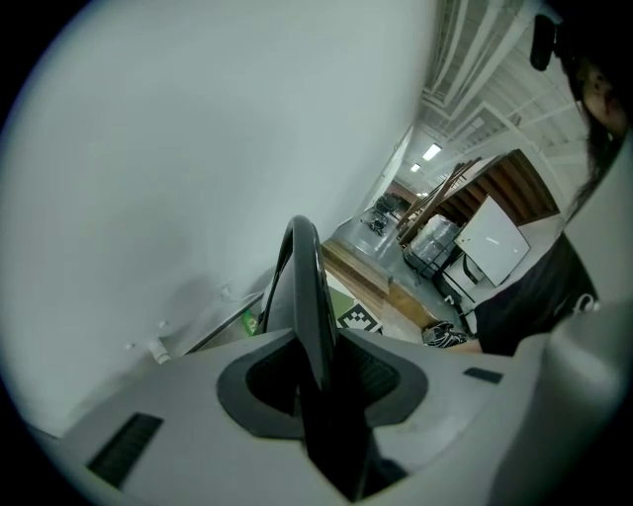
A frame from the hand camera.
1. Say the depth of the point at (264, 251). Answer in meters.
0.74
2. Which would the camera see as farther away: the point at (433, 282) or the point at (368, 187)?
point at (433, 282)
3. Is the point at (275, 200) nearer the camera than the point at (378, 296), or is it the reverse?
point at (275, 200)
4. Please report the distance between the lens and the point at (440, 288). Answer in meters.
2.36
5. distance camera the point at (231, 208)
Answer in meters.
0.39
